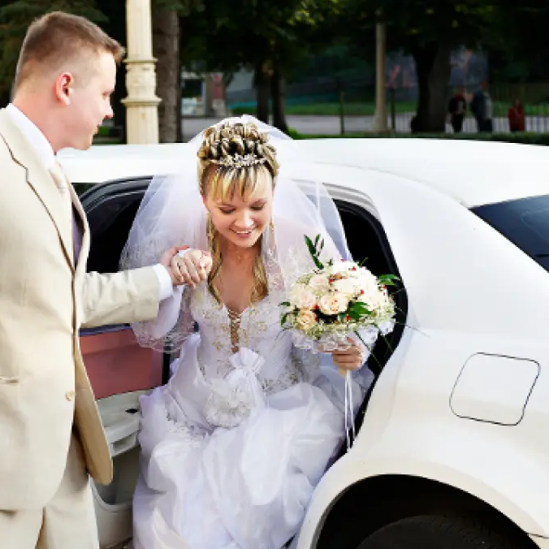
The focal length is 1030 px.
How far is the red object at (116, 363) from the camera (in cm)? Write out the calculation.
Endpoints: (86, 369), (161, 354)
Real size ≈ 25.6 cm
Size in pixels = √((161 - 86)² + (369 - 354)²) = 76 px
Distance from the camera = focal length · real size / size in pixels = 1030 · 25.6 / 76 = 346.9 cm
